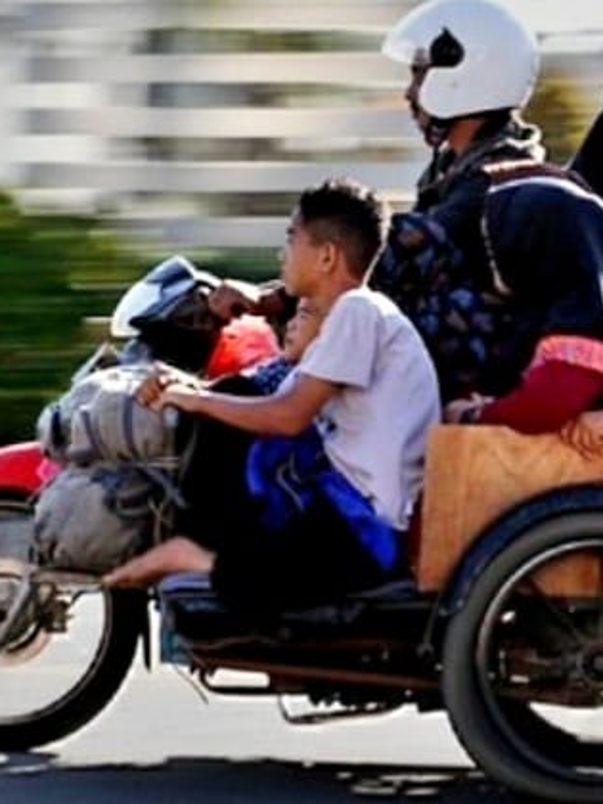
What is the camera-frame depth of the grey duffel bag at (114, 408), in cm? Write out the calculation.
Edge pixels: (39, 415), (179, 415)
True size across the view ≈ 29.7 cm
Apparent size = 179 − 39 = 140 px
Focal length ≈ 7070 px
Depth = focal length × true size ÷ apparent size = 7070 × 29.7 ÷ 140 = 1499.8 cm
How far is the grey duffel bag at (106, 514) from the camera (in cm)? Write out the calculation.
Edge pixels: (32, 520), (160, 520)
True size across the view ≈ 27.5 cm
Apparent size = 160 − 32 = 128 px
Depth = focal length × true size ÷ apparent size = 7070 × 27.5 ÷ 128 = 1518.9 cm
